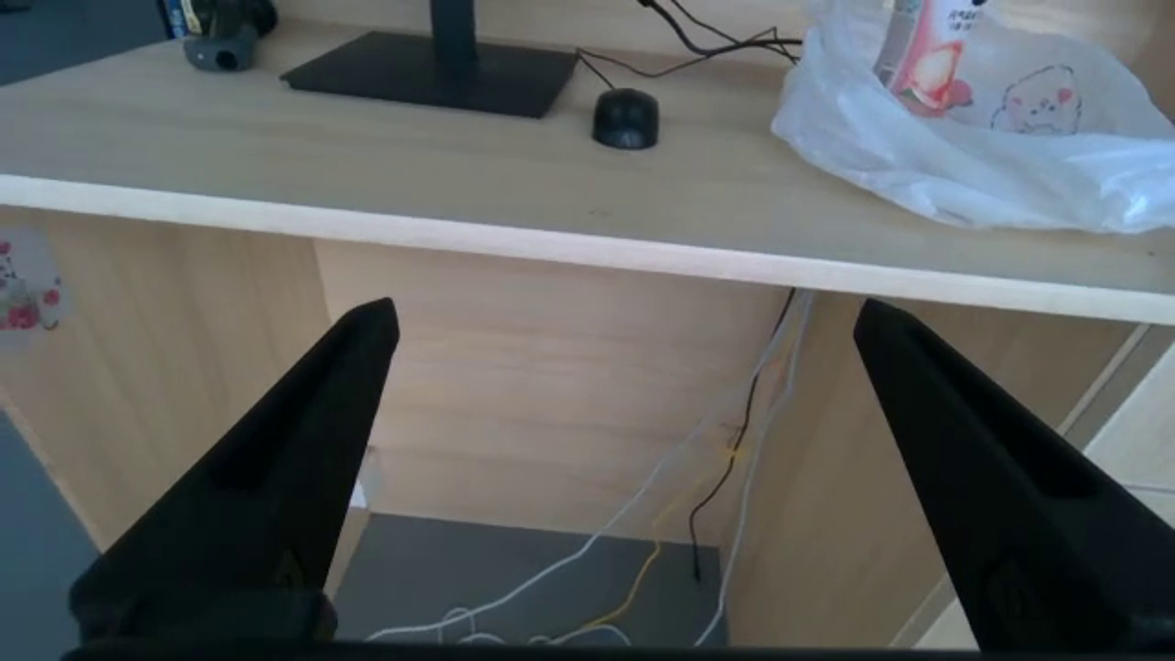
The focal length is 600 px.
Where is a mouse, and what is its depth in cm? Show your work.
Location: (625, 120)
Endpoints: (593, 119), (658, 119)
Apparent size = 658 - 593 = 65 px
Actual size ≈ 4.7 cm
Distance = focal length * actual size / apparent size = 600 * 4.7 / 65 = 43.4 cm
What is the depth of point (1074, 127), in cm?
46.0
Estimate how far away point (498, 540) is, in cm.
118.9
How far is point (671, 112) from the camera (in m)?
0.516
